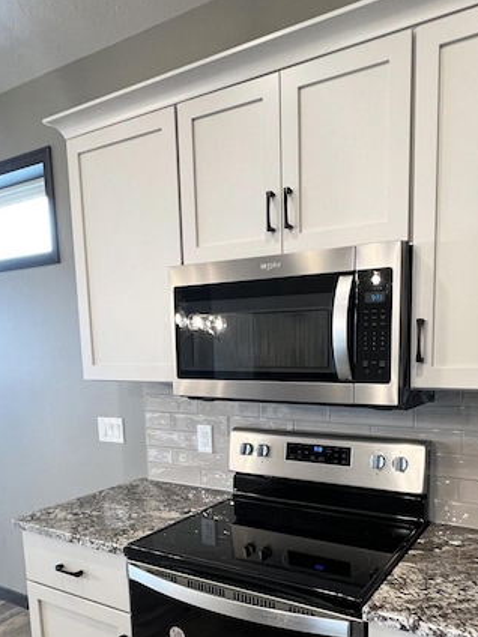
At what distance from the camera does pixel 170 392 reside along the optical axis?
2.17 meters

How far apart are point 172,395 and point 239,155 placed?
38.4 inches

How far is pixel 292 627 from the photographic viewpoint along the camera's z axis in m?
1.10

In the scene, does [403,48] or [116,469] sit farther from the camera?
[116,469]

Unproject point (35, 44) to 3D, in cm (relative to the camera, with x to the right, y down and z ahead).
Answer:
(-79, -105, 244)

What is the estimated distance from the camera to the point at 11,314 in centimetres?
285

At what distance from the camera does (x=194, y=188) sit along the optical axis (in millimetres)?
1743

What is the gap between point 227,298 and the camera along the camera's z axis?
1.61m

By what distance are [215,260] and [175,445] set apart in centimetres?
87

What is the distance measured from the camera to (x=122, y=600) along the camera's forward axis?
1.48 m

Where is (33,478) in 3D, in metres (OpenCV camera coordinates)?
(-1.08, 0.88, 2.78)

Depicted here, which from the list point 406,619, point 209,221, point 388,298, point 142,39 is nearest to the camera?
point 406,619

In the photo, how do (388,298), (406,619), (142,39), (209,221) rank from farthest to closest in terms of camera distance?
(142,39) → (209,221) → (388,298) → (406,619)

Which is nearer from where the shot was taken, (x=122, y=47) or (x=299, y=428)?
(x=299, y=428)

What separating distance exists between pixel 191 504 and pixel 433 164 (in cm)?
134

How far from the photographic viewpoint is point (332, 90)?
1.48m

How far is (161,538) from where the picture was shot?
149 cm

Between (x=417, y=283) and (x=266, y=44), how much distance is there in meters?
0.76

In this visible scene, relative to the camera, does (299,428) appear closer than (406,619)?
No

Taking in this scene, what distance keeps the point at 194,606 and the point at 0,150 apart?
7.96 feet

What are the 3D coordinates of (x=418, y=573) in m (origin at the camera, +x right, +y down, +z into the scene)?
(0.44, 0.62, 1.15)

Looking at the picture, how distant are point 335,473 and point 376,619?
2.06ft

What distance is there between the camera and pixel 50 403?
2.69 m
